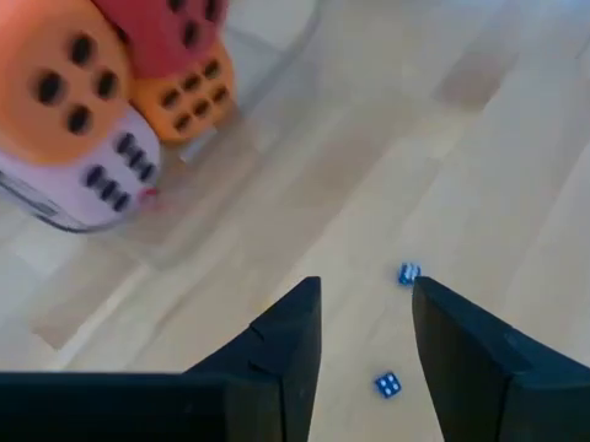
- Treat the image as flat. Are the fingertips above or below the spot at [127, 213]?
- The fingertips appear below the spot at [127, 213] in the image.
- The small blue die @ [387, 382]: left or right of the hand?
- Should be right.
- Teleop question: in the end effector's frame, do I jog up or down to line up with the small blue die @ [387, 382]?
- It's down.
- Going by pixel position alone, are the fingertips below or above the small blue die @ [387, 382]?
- In the picture, the fingertips are above the small blue die @ [387, 382].
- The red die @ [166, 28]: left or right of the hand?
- Should be left.
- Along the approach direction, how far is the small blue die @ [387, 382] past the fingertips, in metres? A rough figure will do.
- Estimated 0.12 metres.
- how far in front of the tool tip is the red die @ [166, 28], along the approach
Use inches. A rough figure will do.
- About 6 inches, forward only.
